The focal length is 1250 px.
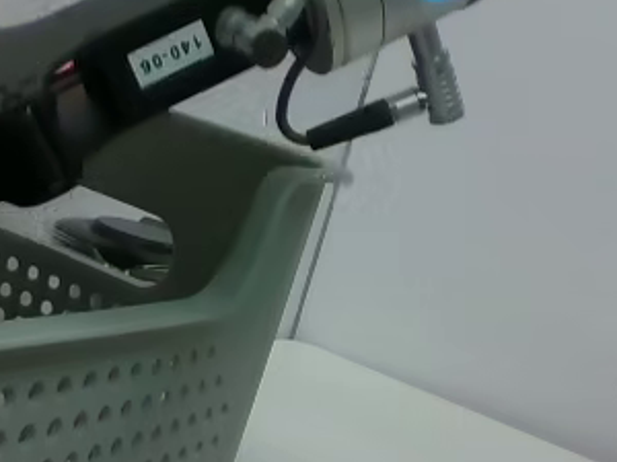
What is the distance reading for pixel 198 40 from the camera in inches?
14.18

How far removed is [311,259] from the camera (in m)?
0.985

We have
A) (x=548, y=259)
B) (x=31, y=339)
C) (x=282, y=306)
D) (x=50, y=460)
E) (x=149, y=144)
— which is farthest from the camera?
(x=548, y=259)

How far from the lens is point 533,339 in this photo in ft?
3.055

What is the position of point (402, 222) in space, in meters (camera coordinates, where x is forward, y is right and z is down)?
(0.958, 0.070, -0.006)

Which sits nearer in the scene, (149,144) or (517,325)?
(149,144)

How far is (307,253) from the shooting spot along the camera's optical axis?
98.5 centimetres

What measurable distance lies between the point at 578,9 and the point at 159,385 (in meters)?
0.657

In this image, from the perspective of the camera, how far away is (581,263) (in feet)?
3.003

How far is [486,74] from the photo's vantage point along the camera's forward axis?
3.043 feet

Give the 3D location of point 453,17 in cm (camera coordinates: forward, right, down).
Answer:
(93.3, 10.5, -15.6)

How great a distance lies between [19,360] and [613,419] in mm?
725

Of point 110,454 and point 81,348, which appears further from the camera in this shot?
point 110,454

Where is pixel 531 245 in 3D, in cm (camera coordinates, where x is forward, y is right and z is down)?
(92.6, 16.0, 1.1)

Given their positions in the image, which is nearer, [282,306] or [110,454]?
[110,454]

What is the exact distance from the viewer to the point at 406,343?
0.964 m

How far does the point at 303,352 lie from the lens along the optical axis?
96.8 centimetres

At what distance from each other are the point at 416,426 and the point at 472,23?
295mm

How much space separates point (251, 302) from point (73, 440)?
79mm

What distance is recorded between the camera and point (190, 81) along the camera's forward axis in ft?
1.195

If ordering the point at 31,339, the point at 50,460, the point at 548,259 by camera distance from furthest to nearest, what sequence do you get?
1. the point at 548,259
2. the point at 50,460
3. the point at 31,339

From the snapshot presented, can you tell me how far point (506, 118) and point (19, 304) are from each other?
21.15 inches

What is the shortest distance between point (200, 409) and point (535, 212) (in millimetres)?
611
